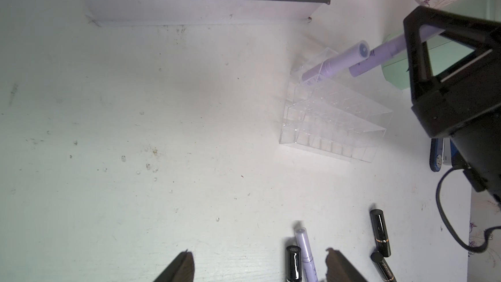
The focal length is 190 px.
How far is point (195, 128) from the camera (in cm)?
21.6
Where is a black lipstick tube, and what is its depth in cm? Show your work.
Location: (377, 214)
Edges: (375, 209), (385, 257)
Size in pixels = sqrt((385 - 375)^2 + (257 - 209)^2) = 49 px
True size: about 8.3 cm
Distance = focal length * true size / size in pixels = 190 * 8.3 / 49 = 32.2 cm
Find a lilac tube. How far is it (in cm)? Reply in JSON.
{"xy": [384, 51], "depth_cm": 19.1}
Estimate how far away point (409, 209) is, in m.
0.408
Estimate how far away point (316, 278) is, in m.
0.272
